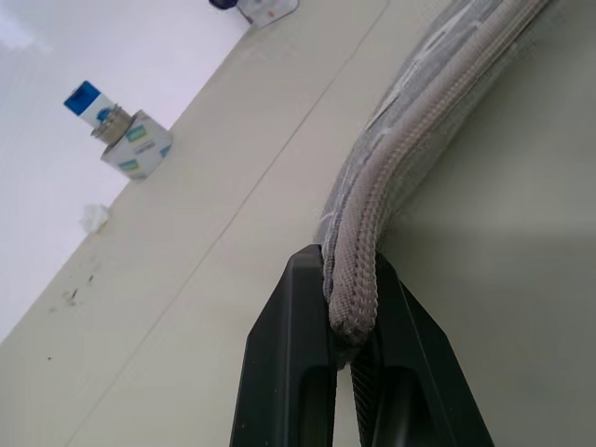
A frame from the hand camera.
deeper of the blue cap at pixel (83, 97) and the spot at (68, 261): The spot at (68, 261)
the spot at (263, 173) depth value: 31.6 cm
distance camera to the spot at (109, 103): 49.6 cm
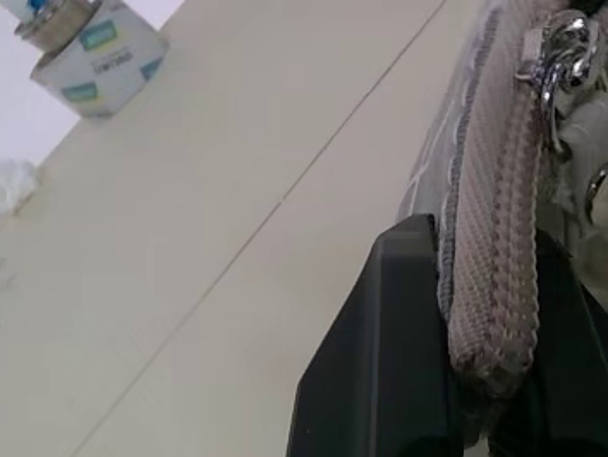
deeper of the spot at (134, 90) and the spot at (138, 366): The spot at (134, 90)
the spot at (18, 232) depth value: 54.3 cm
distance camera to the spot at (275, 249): 28.8 cm
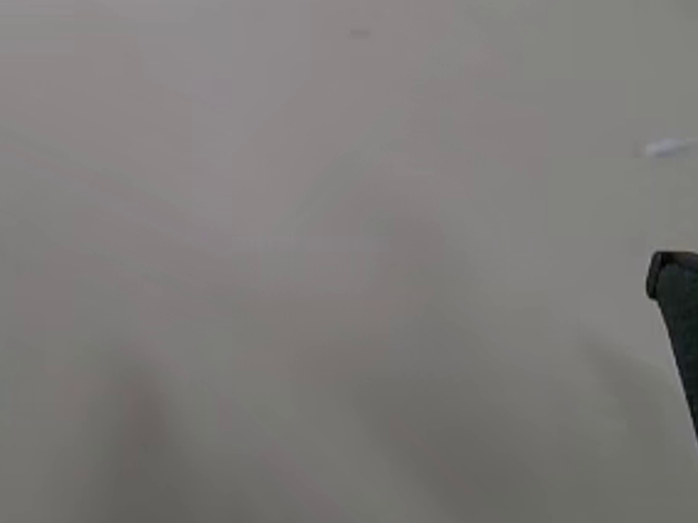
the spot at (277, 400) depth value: 14.9 cm
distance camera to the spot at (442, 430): 14.4 cm
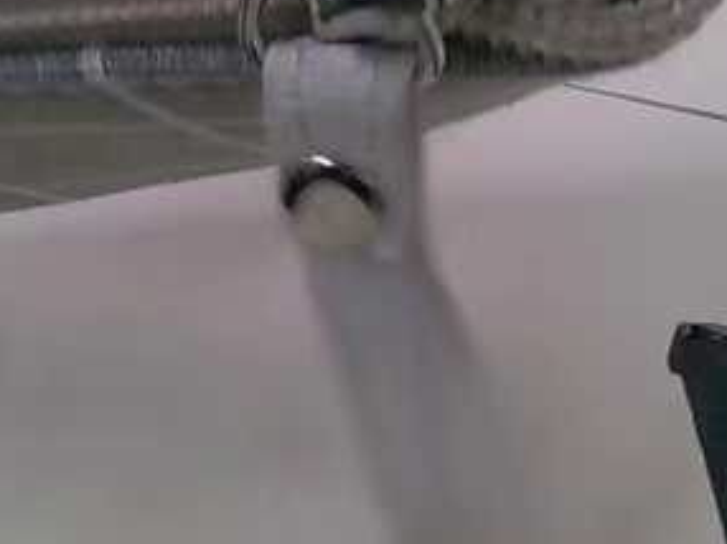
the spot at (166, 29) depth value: 9.2 cm
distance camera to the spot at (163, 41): 9.2 cm
